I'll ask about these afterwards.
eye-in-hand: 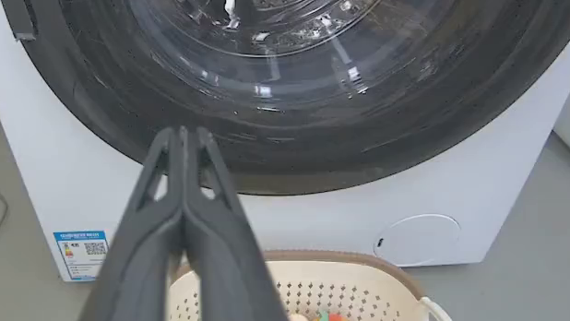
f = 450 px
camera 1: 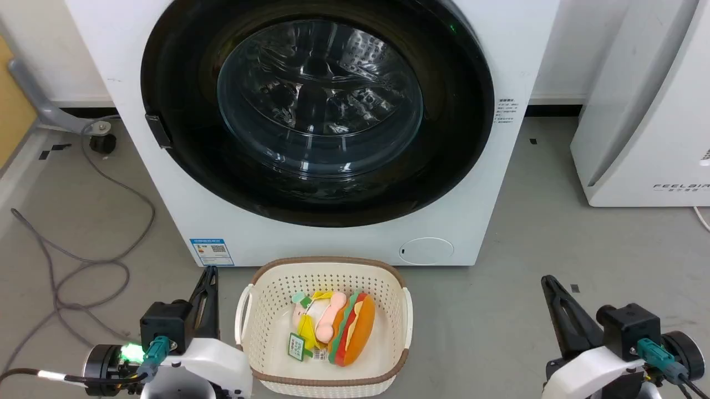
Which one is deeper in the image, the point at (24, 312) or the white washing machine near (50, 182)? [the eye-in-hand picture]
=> The point at (24, 312).
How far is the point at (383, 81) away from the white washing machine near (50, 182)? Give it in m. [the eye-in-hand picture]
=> 0.39 metres.
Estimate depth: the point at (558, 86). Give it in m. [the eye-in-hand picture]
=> 0.52 metres.
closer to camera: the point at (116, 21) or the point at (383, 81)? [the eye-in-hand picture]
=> The point at (116, 21).
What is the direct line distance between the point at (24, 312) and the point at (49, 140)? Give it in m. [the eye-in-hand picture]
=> 0.33 metres.
